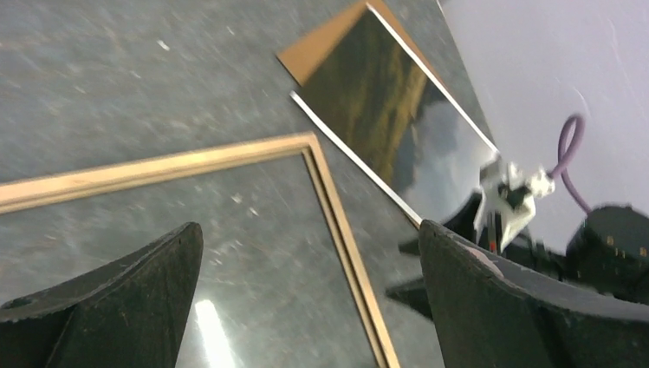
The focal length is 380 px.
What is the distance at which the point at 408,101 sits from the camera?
0.665 metres

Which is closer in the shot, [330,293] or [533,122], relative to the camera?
[330,293]

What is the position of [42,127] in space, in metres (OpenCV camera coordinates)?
(-0.269, -0.054, 0.344)

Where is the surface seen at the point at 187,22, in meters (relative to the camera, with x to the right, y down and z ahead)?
(-0.173, -0.204, 0.465)

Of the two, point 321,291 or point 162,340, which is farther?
point 321,291

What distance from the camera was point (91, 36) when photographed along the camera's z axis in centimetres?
39.3

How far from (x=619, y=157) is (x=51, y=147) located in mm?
851

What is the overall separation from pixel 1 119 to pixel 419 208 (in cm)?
53.1

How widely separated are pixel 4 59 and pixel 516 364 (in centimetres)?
46.1

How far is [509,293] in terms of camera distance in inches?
3.19

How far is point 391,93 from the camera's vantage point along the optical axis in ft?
2.113

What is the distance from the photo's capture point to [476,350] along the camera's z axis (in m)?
0.098

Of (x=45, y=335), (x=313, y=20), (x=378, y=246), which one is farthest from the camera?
(x=313, y=20)

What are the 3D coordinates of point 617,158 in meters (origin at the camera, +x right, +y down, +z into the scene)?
(0.523, -0.046, 0.677)

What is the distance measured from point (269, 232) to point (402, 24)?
516 mm

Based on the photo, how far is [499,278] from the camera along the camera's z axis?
89mm

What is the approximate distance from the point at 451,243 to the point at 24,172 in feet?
1.237

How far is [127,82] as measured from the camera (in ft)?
1.317

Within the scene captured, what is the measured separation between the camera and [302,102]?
523 millimetres

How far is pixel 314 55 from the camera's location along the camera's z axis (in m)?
0.568

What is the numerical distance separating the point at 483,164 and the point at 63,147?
2.252ft

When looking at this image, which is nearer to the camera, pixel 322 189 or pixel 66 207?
pixel 66 207

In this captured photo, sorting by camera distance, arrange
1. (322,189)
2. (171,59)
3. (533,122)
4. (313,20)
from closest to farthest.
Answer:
(171,59) < (322,189) < (313,20) < (533,122)
